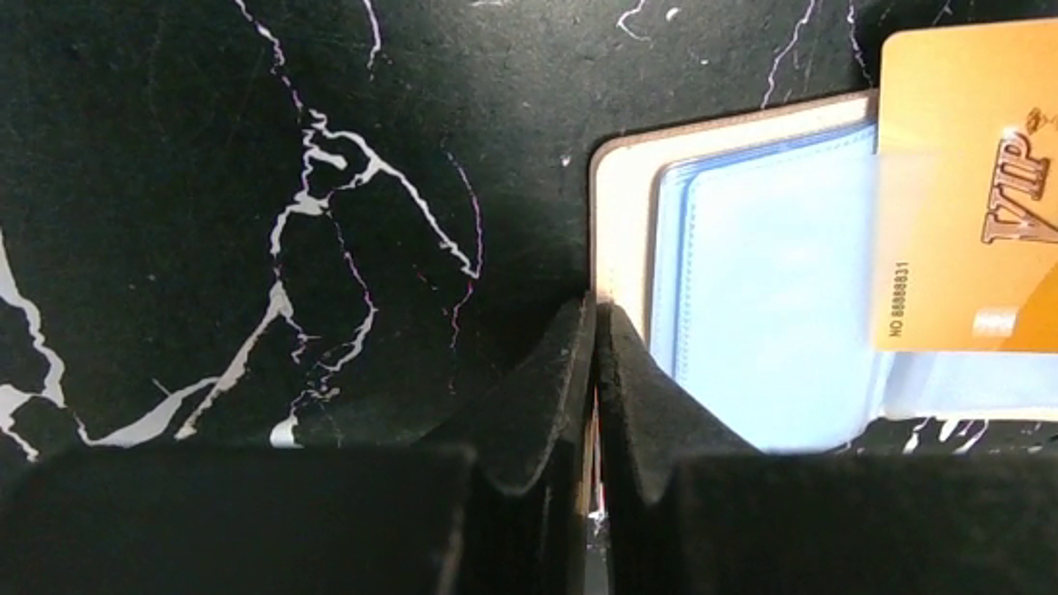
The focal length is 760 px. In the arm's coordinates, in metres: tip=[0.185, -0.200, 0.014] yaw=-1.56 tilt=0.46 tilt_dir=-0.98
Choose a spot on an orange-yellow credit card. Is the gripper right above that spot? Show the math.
Orange-yellow credit card: pixel (1010, 120)
Going straight down, the gripper lands at: (592, 313)
Gap right in the picture ≈ 0.075 m
Gap up in the picture ≈ 0.036 m
Picture right, in the arm's axes = (cos(yaw), sin(yaw)) = (cos(-1.56), sin(-1.56)) = (0.011, -1.000)
Picture up, in the arm's axes = (-sin(yaw), cos(yaw)) = (1.000, 0.011)
Move = gap right · picture right + gap up · picture up = 0.075 · (0.011, -1.000) + 0.036 · (1.000, 0.011) = (0.037, -0.075) m
New position = tip + move = (0.185, -0.200) + (0.037, -0.075) = (0.222, -0.275) m
Length of the move = √(0.037² + (-0.075)²) = 0.084 m
Lined up (within 0.02 m)? 0.084 ≥ 0.02, so no
